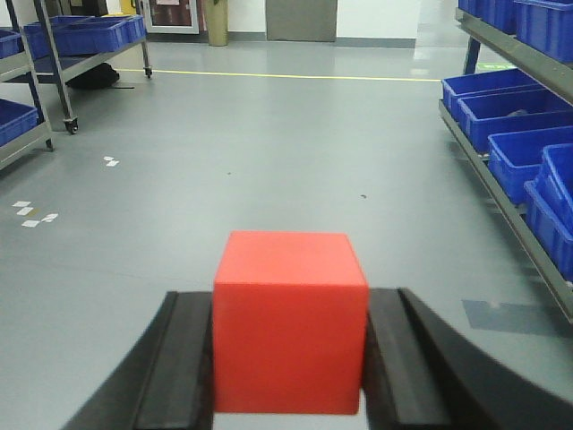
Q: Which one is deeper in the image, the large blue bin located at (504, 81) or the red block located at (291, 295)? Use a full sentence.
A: Between the red block located at (291, 295) and the large blue bin located at (504, 81), the one lying at greater depth is the large blue bin.
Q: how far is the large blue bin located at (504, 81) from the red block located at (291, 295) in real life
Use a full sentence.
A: Going straight from the red block located at (291, 295) to the large blue bin located at (504, 81) covers 278 centimetres.
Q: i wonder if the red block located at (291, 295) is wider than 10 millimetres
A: yes
